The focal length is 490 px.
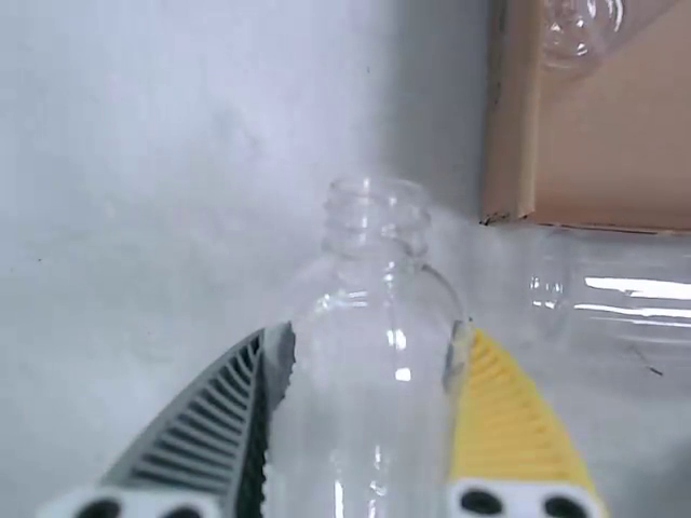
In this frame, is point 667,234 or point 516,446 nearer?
point 516,446

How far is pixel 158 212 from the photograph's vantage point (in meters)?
0.190

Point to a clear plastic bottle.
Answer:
[373,270]

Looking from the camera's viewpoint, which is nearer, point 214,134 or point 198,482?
point 198,482

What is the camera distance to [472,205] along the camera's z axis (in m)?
0.181

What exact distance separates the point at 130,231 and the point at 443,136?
126 mm

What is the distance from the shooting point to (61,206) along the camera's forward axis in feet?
0.635

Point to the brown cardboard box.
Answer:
(507, 108)

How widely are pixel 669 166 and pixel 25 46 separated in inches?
9.88

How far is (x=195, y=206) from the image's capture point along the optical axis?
18.9 cm

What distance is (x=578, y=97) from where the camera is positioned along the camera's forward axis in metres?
0.178

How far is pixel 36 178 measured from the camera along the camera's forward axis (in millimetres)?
194

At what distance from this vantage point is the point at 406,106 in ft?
0.601

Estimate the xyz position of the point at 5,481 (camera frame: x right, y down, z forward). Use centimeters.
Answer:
(-13.7, 8.9, 19.4)

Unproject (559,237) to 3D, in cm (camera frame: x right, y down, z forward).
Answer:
(7.7, -0.8, 17.8)

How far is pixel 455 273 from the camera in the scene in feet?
0.594

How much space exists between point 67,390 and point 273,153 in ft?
0.405

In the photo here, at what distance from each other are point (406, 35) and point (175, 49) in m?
0.089
